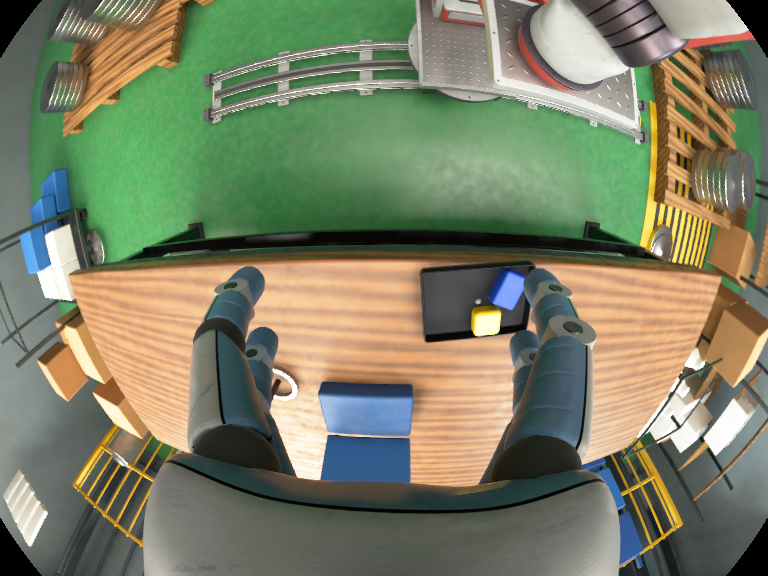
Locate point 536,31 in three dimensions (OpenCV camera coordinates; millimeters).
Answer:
(228, -383, 223)

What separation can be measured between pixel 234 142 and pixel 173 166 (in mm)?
491

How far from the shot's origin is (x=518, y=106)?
1008mm

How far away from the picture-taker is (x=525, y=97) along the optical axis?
3.123 ft

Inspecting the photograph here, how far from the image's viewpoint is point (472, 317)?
0.504m

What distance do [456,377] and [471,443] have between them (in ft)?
1.046

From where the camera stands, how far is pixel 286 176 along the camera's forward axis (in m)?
1.218

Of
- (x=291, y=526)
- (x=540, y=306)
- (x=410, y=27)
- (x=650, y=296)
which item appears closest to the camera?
(x=291, y=526)

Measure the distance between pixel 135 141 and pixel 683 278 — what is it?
2842 mm

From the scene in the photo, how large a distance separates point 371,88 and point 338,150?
1.127ft

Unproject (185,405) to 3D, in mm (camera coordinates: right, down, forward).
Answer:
(-732, 433, 739)

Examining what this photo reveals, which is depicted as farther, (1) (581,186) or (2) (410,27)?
(1) (581,186)

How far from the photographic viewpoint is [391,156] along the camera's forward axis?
45.94 inches

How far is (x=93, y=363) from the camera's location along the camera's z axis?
46.97 inches

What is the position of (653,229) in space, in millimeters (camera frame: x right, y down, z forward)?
(1864, -405, 1164)

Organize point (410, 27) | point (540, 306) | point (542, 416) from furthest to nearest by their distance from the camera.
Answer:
1. point (410, 27)
2. point (540, 306)
3. point (542, 416)

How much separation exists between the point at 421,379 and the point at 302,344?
284 millimetres

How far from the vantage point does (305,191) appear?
4.100ft

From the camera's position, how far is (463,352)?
0.562 metres

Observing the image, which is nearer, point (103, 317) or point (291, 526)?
point (291, 526)

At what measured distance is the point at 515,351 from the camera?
0.127 m

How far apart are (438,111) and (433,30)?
414 millimetres

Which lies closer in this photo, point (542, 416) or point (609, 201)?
point (542, 416)
